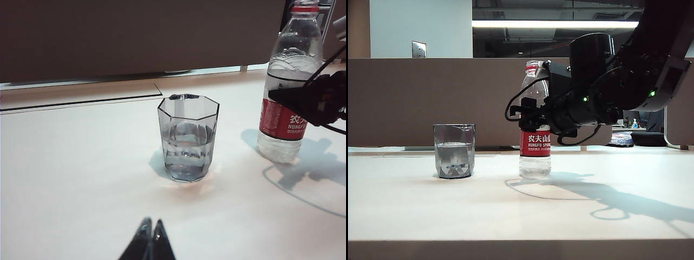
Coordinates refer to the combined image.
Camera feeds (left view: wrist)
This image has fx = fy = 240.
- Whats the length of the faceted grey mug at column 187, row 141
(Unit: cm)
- 12.3 cm
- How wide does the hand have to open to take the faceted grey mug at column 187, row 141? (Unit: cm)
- 7.0 cm
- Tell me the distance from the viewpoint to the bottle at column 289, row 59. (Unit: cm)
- 31.7 cm
